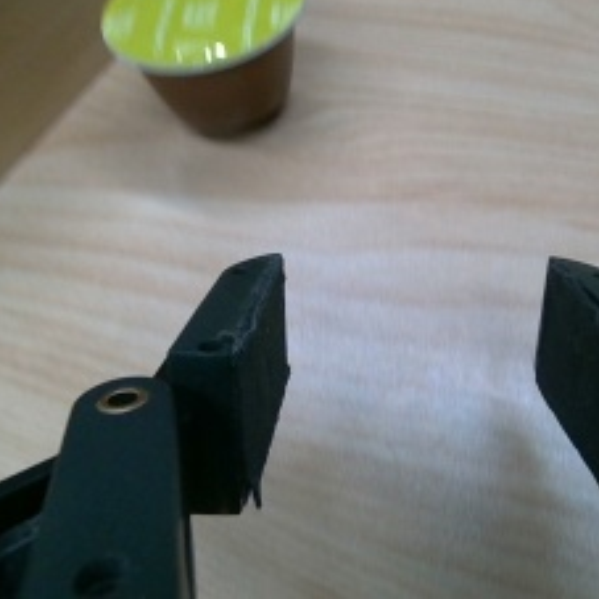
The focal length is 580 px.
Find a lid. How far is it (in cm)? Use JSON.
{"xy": [193, 17], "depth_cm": 14.6}
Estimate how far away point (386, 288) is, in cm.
14.0
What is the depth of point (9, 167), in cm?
17.1
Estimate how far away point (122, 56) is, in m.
0.140
